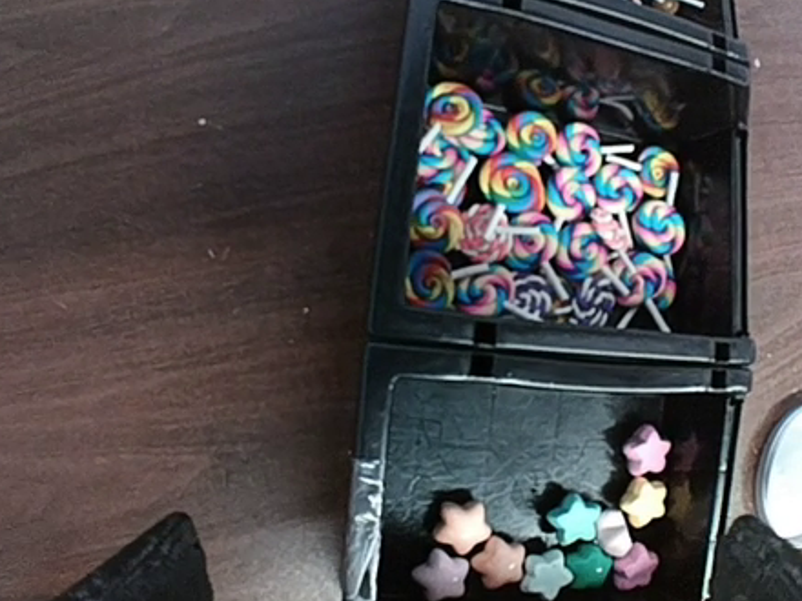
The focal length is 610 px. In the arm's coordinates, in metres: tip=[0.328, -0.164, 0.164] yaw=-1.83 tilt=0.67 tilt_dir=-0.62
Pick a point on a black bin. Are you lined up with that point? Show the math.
Black bin: at (458, 423)
Where the gripper would land if lowered straight down: (388, 480)
Offset right in the picture ≈ 0.042 m
Offset up in the picture ≈ 0.008 m
Picture right, in the arm's axes = (cos(yaw), sin(yaw)) = (cos(-1.83), sin(-1.83)) = (-0.256, -0.967)
Picture up, in the arm's axes = (-sin(yaw), cos(yaw)) = (0.967, -0.256)
Move = offset right · picture right + offset up · picture up = 0.042 · (-0.256, -0.967) + 0.008 · (0.967, -0.256) = (-0.003, -0.043) m
Target = tip + move = (0.328, -0.164) + (-0.003, -0.043) = (0.325, -0.207) m
Distance to move = √((-0.003)² + (-0.043)²) = 0.043 m
Lined up (within 0.02 m)? 0.043 ≥ 0.02, so no
